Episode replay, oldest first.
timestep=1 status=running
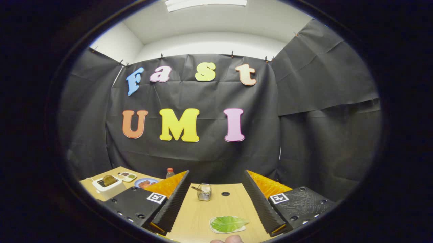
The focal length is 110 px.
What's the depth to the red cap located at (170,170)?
Approximately 520 millimeters.
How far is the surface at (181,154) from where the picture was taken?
Approximately 859 millimeters.
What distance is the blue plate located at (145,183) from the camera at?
Approximately 545 millimeters.
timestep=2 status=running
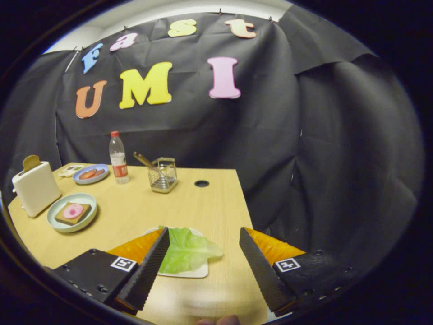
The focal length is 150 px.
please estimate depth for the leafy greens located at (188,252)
Approximately 205 millimeters.
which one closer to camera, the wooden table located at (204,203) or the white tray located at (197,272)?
The white tray.
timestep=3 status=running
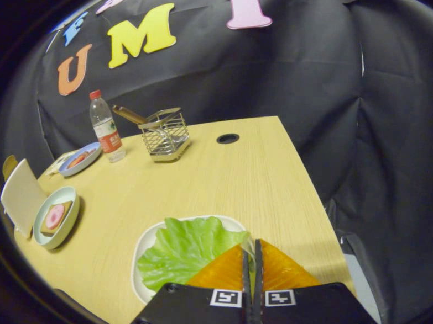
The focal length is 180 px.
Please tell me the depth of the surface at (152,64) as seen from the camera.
Approximately 606 millimeters.
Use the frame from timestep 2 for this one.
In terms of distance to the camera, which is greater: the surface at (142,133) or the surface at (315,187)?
The surface at (142,133).
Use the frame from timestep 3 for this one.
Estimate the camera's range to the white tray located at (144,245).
Approximately 180 millimeters.
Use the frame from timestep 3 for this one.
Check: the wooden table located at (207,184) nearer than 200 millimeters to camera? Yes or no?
No.
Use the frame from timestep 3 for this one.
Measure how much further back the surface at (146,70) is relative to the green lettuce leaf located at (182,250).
Approximately 469 millimeters.
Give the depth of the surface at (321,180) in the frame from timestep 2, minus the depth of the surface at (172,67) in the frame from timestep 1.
-395 millimeters.
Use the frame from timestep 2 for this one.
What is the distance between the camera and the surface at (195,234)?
Approximately 256 millimeters.
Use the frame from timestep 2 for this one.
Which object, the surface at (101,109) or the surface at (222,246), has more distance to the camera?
The surface at (101,109).
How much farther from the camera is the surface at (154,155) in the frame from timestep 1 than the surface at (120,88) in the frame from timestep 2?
170 millimeters.
